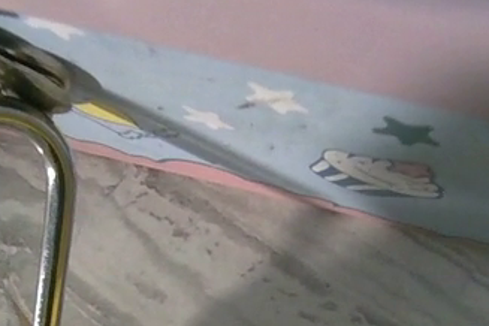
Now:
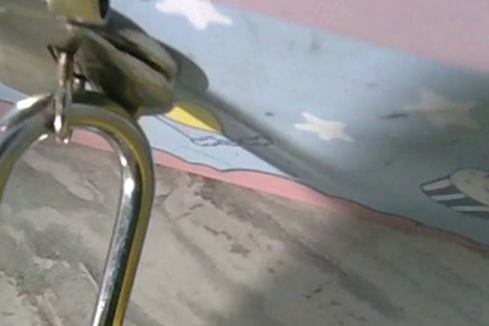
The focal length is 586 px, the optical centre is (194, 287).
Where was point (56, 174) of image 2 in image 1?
[18, 169]
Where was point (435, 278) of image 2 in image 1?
[359, 256]
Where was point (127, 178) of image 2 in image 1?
[49, 168]
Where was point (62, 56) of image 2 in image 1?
out of view
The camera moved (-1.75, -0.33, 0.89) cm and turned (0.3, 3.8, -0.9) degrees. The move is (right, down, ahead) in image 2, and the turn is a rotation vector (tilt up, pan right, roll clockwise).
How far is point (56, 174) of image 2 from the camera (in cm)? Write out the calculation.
In image 1: (18, 169)
Lens distortion: small
Without the rotation = (18, 169) rotated by (-0.3, -3.8, 0.9) degrees = (-23, 166)
Parallax in x = -23 - 56 = -79 px
Pixels from centre = -23 - 194 = -217 px
Depth = (focal length * move right - pixels from centre * move ahead) / parallax = (586 * (-1.75) - (-217) * 0.89) / (-79) = (-1025.5 - (-193.13)) / (-79) = -832.37 / (-79) = 10.5 cm
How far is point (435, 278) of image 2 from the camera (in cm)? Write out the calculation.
In image 1: (359, 256)
Lens distortion: small
Without the rotation = (359, 256) rotated by (-0.3, -3.8, 0.9) degrees = (318, 262)
Parallax in x = 318 - 435 = -117 px
Pixels from centre = 318 - 194 = 124 px
Depth = (focal length * move right - pixels from centre * move ahead) / parallax = (586 * (-1.75) - 124 * 0.89) / (-117) = (-1025.5 - 110.36) / (-117) = -1135.86 / (-117) = 9.7 cm
